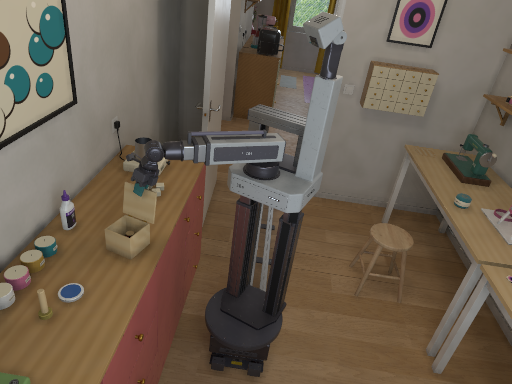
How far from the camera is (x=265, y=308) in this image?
6.963 feet

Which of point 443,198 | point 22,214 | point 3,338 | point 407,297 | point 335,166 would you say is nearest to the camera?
point 3,338

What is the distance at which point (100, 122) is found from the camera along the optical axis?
1960mm

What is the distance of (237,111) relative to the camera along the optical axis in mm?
5477

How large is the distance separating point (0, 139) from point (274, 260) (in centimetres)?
127.6

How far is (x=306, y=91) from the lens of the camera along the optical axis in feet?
23.680

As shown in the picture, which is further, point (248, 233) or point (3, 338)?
point (248, 233)

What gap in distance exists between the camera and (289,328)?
2381 millimetres

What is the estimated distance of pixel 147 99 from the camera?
262.2 centimetres

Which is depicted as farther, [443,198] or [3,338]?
[443,198]

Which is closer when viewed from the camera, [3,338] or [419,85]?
[3,338]

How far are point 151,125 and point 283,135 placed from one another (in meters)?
2.637

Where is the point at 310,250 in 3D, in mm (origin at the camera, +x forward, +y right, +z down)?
(3080, 440, 473)

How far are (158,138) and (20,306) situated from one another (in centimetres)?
196.4

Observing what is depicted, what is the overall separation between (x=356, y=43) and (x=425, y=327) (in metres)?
2.204

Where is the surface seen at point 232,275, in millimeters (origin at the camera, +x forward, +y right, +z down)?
(2147, -132, 470)

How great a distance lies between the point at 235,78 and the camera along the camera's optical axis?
5.230 meters

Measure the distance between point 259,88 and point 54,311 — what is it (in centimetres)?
450.3

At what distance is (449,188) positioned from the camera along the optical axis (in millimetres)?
2588

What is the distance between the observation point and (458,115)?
10.870ft

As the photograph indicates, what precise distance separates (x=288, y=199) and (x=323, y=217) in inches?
82.44

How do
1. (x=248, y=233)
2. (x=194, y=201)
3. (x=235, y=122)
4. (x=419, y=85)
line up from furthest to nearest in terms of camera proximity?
(x=235, y=122) > (x=419, y=85) > (x=194, y=201) > (x=248, y=233)

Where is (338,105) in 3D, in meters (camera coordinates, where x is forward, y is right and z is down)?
(3.364, 0.728, -0.763)
